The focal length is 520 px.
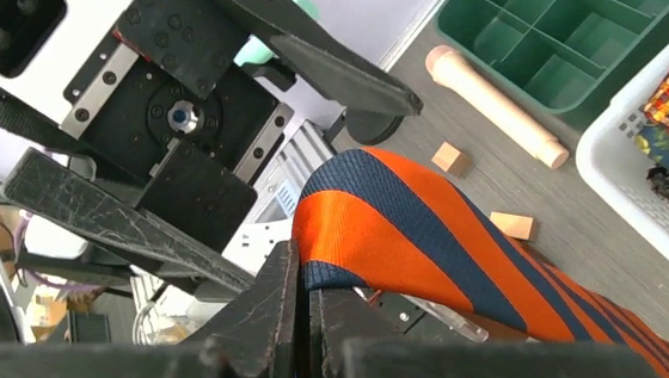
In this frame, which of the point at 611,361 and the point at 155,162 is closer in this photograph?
the point at 611,361

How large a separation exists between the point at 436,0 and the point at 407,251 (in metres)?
0.748

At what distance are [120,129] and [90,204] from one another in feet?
0.159

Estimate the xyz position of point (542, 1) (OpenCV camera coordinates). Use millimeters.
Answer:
(256, -230, 643)

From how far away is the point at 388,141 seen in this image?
0.760 meters

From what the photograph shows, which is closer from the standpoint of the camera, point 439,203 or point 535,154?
point 439,203

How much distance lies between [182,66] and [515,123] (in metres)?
0.456

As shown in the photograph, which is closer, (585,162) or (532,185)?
(585,162)

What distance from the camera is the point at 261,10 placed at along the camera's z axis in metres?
0.218

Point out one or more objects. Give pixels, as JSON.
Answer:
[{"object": "tie", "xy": [403, 233]}]

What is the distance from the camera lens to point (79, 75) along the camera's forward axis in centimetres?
22.1

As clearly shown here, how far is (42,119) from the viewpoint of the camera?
0.274 meters

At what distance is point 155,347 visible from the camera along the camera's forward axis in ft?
0.112

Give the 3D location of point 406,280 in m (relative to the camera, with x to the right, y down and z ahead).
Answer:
(0.017, 0.022, 0.124)

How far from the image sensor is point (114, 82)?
22.4 cm

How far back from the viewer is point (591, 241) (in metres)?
0.533

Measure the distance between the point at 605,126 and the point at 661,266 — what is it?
148 mm

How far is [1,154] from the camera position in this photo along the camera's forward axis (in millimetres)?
683
